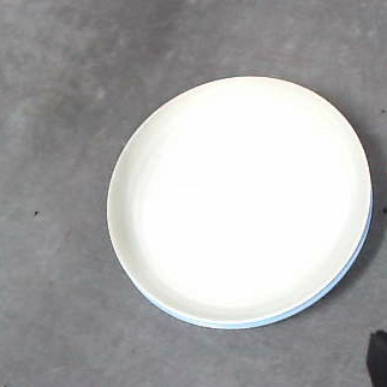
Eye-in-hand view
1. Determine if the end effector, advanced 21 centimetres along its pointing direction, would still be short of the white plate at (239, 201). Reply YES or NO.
YES
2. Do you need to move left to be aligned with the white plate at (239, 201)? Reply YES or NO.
NO
